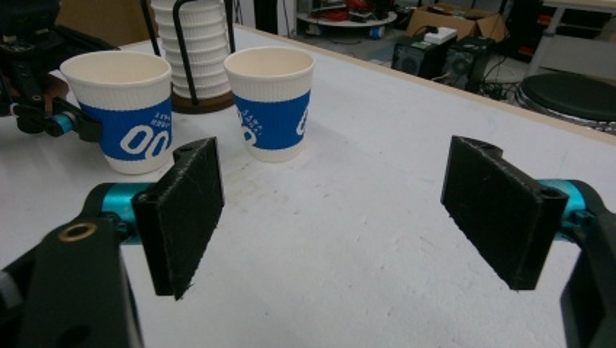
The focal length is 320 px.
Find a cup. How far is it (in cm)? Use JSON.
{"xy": [140, 115], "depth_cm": 25.7}
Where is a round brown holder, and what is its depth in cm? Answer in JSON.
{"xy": [211, 105], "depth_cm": 38.4}
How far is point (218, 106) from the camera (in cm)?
39.0
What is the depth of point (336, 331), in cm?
18.4
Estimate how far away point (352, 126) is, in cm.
36.5
